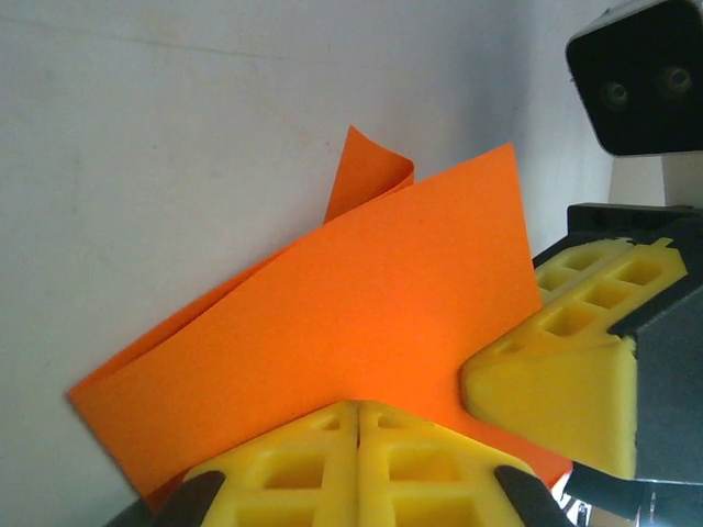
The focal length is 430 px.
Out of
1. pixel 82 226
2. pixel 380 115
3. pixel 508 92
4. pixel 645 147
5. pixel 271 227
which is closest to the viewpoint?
pixel 82 226

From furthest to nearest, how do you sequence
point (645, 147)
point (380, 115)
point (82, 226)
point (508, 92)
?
point (508, 92), point (645, 147), point (380, 115), point (82, 226)

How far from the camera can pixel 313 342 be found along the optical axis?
83 millimetres

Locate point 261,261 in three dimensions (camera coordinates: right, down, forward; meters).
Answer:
(-0.016, 0.000, 0.078)

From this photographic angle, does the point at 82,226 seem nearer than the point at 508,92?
Yes

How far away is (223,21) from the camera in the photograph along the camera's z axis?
0.07 meters

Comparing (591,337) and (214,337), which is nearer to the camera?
(214,337)

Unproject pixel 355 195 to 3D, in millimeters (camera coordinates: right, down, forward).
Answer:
(1, -15, 98)

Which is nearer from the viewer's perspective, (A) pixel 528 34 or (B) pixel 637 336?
(B) pixel 637 336

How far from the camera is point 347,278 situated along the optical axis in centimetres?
8.7

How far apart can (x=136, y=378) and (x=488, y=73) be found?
0.488 ft

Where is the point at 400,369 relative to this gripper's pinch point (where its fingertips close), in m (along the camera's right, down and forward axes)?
(0.009, -0.011, 0.005)

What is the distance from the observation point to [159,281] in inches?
2.46

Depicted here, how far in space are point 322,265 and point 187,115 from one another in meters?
0.04

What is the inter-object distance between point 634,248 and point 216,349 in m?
0.12

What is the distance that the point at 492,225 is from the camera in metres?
0.10

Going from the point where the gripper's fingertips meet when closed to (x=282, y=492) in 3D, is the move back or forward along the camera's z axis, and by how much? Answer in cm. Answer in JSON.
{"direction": "back", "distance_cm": 3.5}

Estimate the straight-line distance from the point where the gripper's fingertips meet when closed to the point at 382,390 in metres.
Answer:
0.009

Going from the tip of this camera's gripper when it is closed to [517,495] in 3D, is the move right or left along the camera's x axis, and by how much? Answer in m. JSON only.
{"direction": "right", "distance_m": 0.020}

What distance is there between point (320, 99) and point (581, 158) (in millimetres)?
323

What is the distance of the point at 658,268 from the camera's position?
109 mm

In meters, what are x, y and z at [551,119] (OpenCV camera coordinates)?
(0.112, -0.081, 0.241)

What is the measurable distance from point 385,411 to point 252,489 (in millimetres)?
32

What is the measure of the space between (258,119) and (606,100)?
11.7 cm

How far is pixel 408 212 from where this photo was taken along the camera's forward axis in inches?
3.66

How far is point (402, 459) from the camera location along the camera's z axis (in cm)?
7.1

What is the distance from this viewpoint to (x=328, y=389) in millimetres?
87
